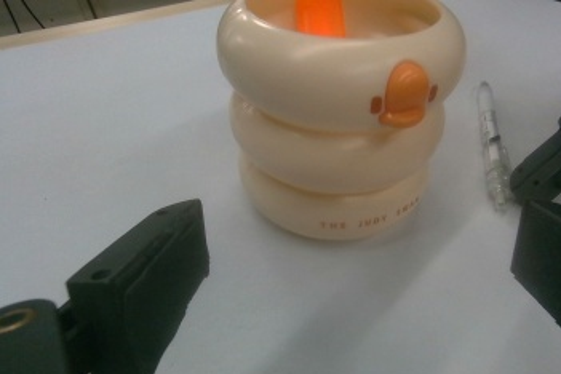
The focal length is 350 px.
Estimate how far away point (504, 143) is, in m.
0.24
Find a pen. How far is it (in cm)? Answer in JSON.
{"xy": [496, 159], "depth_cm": 22.3}
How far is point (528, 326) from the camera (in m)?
0.15
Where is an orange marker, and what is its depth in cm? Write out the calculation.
Position in the image: (320, 18)
Opposite edges: (296, 18), (342, 18)
Apparent span = 342 - 296 = 46 px
Actual span: about 2.2 cm
Depth = focal length * actual span / apparent span = 350 * 2.2 / 46 = 16.7 cm
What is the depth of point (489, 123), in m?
0.25
